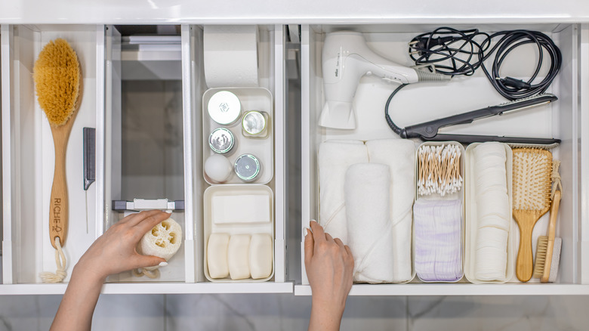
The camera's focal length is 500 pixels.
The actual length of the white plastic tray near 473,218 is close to 8.8 inches.
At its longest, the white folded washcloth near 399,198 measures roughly 8.9 inches.
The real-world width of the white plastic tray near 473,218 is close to 3.0 inches.
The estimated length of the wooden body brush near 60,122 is 15.6 inches.
